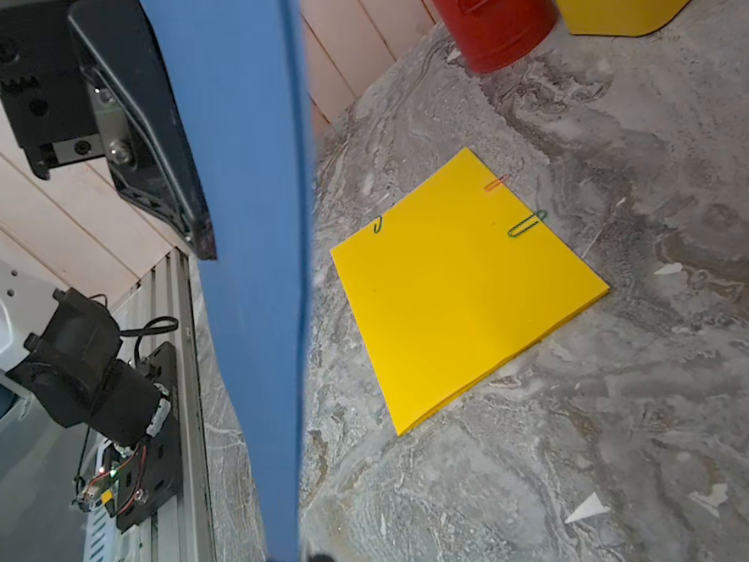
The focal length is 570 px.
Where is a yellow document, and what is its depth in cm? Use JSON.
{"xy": [460, 276], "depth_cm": 41.7}
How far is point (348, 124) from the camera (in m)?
0.708
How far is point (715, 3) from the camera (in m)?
0.410
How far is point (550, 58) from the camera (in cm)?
50.6
